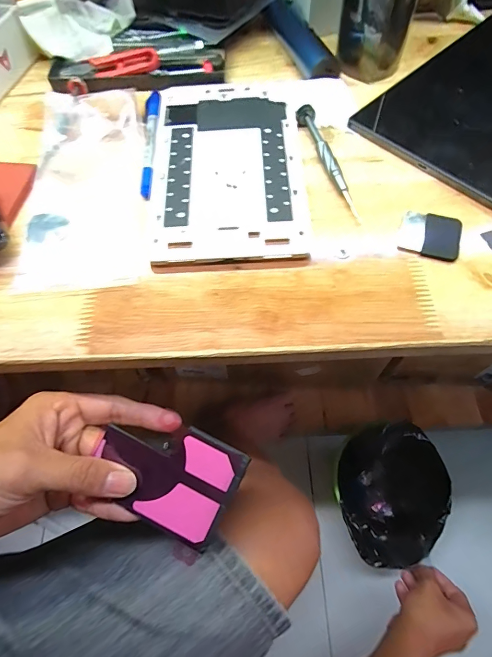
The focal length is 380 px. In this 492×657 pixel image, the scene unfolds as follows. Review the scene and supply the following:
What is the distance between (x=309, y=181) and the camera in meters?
0.310

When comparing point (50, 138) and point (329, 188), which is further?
point (50, 138)

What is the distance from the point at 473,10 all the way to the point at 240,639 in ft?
2.000

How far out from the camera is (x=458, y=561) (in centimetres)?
78.3

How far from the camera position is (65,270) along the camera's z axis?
284 mm

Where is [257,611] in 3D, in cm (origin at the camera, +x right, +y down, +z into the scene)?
(0.8, 21.3, 29.0)

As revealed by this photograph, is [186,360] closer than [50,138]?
Yes

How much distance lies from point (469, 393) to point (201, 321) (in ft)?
2.380

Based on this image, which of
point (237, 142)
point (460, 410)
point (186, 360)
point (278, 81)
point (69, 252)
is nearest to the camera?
point (186, 360)

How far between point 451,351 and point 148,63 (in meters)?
0.361

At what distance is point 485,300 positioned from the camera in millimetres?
259

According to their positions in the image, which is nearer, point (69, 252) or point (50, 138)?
point (69, 252)

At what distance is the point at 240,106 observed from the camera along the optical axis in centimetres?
35.7

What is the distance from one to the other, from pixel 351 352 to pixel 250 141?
203 mm

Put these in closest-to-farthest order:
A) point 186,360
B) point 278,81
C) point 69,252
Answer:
point 186,360 → point 69,252 → point 278,81

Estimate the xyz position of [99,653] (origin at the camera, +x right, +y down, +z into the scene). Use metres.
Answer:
(-0.107, 0.237, 0.281)

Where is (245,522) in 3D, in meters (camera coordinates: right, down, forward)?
(0.000, 0.159, 0.316)

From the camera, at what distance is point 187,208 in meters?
0.302

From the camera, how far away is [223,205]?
30.0 centimetres

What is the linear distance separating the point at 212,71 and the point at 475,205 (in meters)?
0.267

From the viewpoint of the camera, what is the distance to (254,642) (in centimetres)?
29.3

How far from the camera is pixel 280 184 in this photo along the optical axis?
12.12 inches

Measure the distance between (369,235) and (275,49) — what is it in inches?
9.78
